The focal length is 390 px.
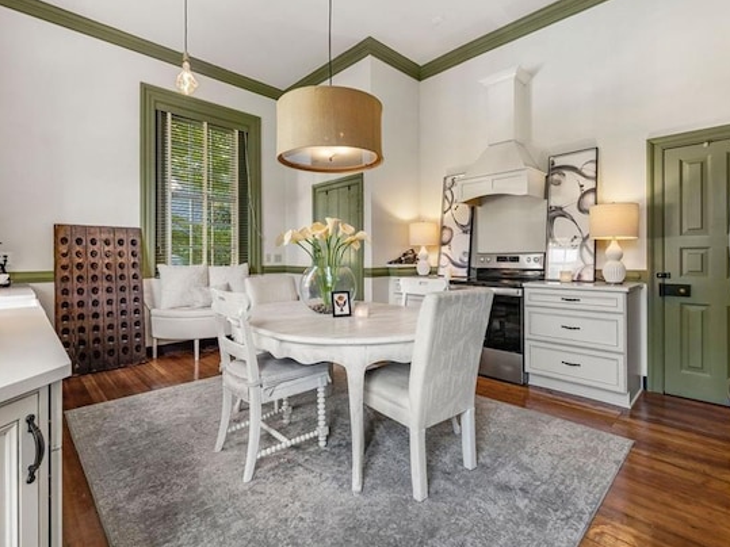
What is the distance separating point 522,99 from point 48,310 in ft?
16.1

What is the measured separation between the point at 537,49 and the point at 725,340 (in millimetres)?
3000

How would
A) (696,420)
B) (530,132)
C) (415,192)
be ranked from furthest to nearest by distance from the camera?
1. (415,192)
2. (530,132)
3. (696,420)

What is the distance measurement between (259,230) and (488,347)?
10.9 ft

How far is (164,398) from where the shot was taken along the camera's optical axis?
3.08 m

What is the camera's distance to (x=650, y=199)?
2968 mm

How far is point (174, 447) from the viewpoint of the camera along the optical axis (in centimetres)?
229

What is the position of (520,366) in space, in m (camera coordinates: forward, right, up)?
(3.24, 1.33, -0.79)

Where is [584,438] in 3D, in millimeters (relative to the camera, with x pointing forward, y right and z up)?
(2250, 1313, -981)

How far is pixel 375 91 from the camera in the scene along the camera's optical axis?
429cm

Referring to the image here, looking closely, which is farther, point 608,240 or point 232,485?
point 608,240

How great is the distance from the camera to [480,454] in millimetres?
2094

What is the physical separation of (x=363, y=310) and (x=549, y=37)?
3277 mm

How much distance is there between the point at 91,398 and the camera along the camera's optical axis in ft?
10.3

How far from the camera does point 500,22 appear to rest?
12.5 ft

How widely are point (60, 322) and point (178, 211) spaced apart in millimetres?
1587

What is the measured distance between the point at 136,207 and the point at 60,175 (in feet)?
2.19

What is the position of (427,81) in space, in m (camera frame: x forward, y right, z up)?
(4.73, 0.77, 2.34)

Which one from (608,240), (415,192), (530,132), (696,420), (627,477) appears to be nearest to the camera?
(627,477)

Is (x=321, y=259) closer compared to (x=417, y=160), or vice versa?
(x=321, y=259)

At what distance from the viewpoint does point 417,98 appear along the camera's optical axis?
4.81m

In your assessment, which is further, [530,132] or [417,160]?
[417,160]

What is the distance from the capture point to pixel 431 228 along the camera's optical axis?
429 centimetres
